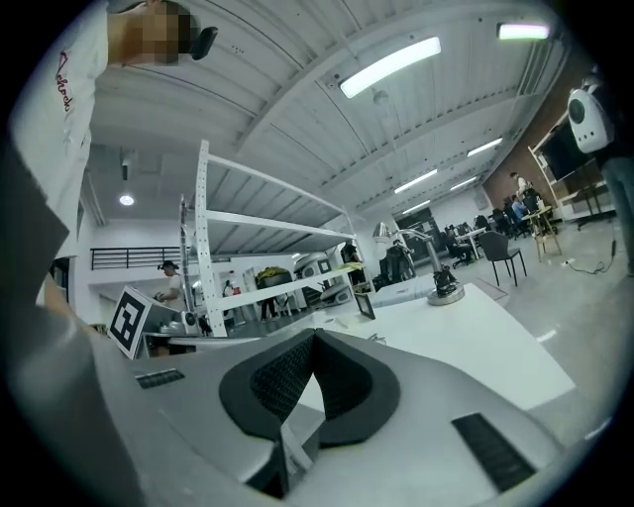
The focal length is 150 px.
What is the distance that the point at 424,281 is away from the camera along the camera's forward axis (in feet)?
3.947

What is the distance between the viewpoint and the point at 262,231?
3.295 feet

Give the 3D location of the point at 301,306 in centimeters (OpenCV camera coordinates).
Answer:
(-46.4, 154.1, 412.0)

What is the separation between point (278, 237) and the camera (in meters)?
1.222

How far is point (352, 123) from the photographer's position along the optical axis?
172.1 cm

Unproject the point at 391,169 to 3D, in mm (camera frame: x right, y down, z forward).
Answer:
(1771, -1993, 3087)

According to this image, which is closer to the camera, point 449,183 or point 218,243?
point 218,243

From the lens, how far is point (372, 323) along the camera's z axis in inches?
21.21

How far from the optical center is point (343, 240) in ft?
6.549

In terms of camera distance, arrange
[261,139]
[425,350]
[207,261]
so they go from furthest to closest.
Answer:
[261,139], [207,261], [425,350]

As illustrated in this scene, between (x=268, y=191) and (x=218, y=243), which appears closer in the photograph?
(x=218, y=243)

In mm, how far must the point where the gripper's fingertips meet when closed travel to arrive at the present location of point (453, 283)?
596

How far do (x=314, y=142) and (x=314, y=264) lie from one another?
1833 mm

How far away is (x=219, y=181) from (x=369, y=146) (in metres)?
2.534

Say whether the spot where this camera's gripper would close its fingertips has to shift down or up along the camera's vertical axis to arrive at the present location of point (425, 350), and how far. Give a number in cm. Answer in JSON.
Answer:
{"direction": "down", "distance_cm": 16.7}

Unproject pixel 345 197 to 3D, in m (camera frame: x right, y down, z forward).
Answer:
(0.744, -1.505, 3.869)

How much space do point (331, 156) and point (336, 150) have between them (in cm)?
16.0

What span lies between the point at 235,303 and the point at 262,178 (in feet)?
2.960

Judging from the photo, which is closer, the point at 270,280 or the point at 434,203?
the point at 270,280

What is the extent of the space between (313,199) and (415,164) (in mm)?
3352

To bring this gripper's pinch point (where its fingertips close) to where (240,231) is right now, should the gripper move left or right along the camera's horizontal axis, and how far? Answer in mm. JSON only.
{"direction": "left", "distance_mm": 493}

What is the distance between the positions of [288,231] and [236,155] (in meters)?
1.329

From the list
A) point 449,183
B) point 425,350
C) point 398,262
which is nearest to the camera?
point 425,350

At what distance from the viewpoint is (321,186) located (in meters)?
3.041

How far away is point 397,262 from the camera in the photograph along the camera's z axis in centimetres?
233.8

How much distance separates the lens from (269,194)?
1258 millimetres

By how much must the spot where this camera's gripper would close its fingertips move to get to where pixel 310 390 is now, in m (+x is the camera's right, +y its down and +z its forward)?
(-0.009, 0.254, 0.155)
